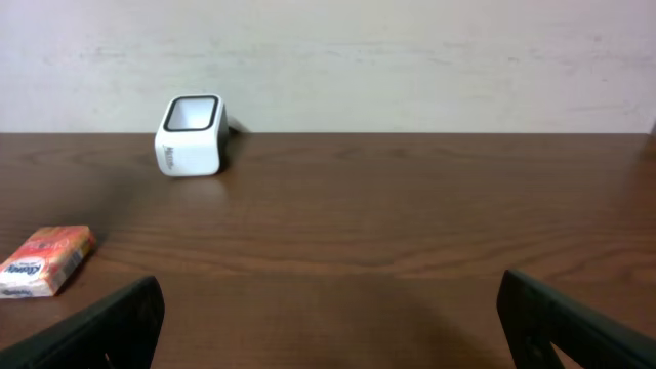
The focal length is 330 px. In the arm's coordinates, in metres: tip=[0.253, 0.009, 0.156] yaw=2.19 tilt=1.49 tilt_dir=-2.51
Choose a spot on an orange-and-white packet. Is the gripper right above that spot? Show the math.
Orange-and-white packet: pixel (35, 271)
Spot straight below the gripper: below the image
Gap right in the image ≈ -0.262 m
Gap up in the image ≈ 0.147 m
Image right, in the arm's axes = (cos(yaw), sin(yaw)) = (cos(2.19), sin(2.19)) = (-0.580, 0.814)
Image up, in the arm's axes = (-sin(yaw), cos(yaw)) = (-0.814, -0.580)
Move = gap right × image right + gap up × image up = -0.262 × (-0.580, 0.814) + 0.147 × (-0.814, -0.580) = (0.032, -0.299) m
New position = tip + move = (0.253, 0.009) + (0.032, -0.299) = (0.285, -0.290) m
Length of the move = √(0.032² + (-0.299)²) = 0.301 m
Lined up (within 0.02 m)? 0.301 ≥ 0.02, so no
